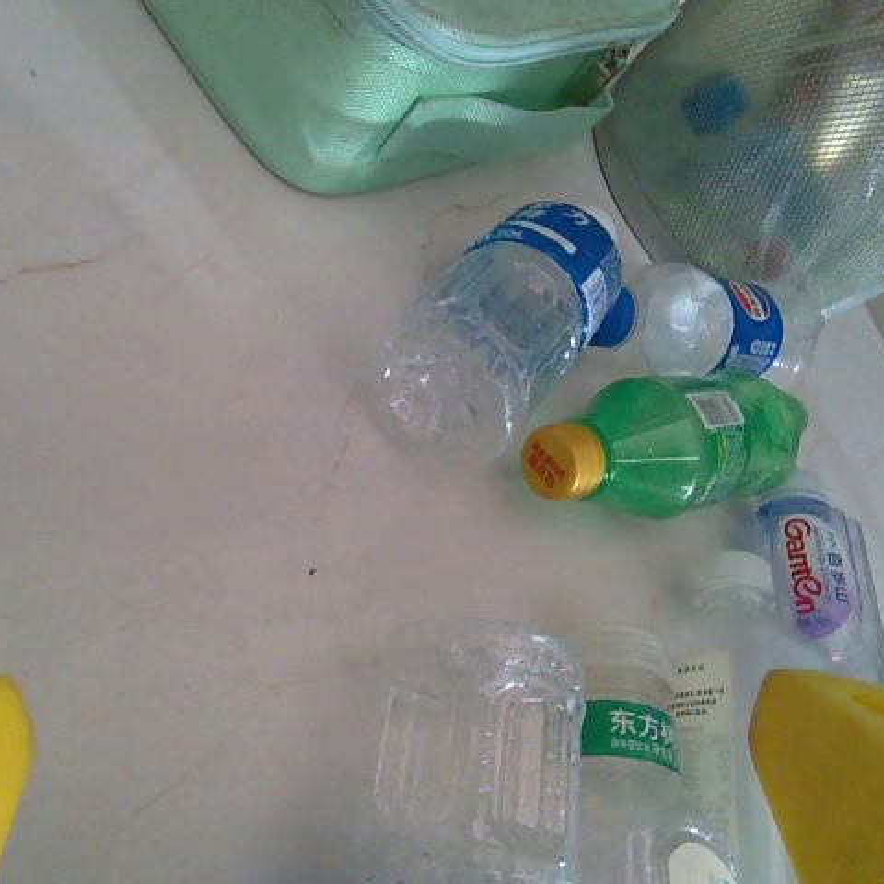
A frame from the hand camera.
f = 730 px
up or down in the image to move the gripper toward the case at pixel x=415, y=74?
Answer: up
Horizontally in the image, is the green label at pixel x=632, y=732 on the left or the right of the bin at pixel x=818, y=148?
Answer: left
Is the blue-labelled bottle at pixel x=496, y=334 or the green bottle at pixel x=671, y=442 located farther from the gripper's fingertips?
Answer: the green bottle
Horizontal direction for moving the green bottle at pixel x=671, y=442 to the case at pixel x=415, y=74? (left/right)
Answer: left
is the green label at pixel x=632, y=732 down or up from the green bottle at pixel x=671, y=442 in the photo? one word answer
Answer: down
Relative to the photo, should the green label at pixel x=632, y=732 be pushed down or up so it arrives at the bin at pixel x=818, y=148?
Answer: up
